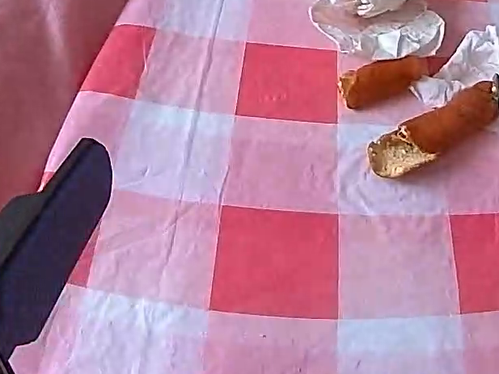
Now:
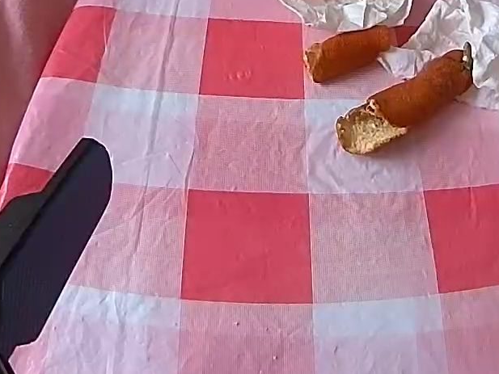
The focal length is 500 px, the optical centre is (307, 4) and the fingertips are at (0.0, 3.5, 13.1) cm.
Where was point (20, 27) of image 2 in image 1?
[60, 40]
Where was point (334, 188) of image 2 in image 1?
[363, 210]
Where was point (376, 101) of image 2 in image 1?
[407, 127]
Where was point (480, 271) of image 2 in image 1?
out of view
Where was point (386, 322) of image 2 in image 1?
[407, 339]
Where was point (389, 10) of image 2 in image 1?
[422, 40]
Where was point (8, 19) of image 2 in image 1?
[48, 32]
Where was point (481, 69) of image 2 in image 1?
out of view
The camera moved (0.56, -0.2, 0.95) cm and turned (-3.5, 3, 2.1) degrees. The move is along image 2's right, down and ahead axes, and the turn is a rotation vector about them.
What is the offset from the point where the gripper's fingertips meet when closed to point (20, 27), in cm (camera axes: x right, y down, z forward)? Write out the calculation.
Same point in image 1: (60, 40)
Lens distortion: too large to triangulate
Estimated depth ≈ 25.3 cm
Right of the camera ≈ -16.5 cm
Down from the camera ≈ 1.3 cm
Offset = (right, down, depth) − fingertips = (-16.5, 1.3, 25.3) − (0.0, 3.5, 13.1) = (-16.5, -2.2, 12.2) cm
Is that point where the fingertips would close? no
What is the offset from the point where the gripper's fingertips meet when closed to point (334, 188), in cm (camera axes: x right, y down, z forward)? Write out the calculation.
Same point in image 1: (363, 210)
Lens distortion: too large to triangulate
Estimated depth ≈ 22.3 cm
Right of the camera ≈ 1.2 cm
Down from the camera ≈ 8.7 cm
Offset = (right, down, depth) − fingertips = (1.2, 8.7, 22.3) − (0.0, 3.5, 13.1) = (1.2, 5.2, 9.2) cm
Is that point where the fingertips would close? no
